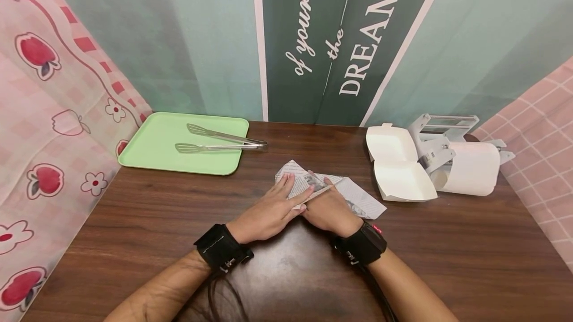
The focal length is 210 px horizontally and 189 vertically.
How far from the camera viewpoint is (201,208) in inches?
18.21

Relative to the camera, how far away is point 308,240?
1.412 ft

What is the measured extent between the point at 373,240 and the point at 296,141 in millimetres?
356

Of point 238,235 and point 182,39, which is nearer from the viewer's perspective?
point 238,235

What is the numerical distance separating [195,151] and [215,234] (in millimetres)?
282

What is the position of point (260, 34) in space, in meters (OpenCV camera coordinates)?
(-0.045, -0.292, 0.430)

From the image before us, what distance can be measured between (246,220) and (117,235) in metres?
0.288

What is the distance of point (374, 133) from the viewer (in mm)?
571

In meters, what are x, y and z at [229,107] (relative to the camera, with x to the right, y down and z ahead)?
(-0.155, -0.177, 0.608)

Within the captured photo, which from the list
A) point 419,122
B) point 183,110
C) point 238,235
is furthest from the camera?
point 183,110

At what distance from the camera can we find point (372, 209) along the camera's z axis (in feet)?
1.530

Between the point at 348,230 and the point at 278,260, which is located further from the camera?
the point at 278,260

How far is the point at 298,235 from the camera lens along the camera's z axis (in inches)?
17.31

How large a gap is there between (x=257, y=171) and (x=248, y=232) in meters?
0.215

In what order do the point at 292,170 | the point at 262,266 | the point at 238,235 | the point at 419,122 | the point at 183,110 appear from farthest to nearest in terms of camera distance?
the point at 183,110, the point at 419,122, the point at 292,170, the point at 262,266, the point at 238,235

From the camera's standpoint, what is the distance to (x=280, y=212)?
374mm

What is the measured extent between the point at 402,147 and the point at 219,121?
52.0cm

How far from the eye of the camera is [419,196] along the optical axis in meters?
0.458

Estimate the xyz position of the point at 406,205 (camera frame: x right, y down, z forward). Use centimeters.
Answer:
(29.2, 11.6, 48.4)

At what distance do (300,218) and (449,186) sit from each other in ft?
1.127

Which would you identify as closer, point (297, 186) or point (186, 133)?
point (297, 186)

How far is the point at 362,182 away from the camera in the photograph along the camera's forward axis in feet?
1.702

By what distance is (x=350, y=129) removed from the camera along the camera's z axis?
0.635 meters
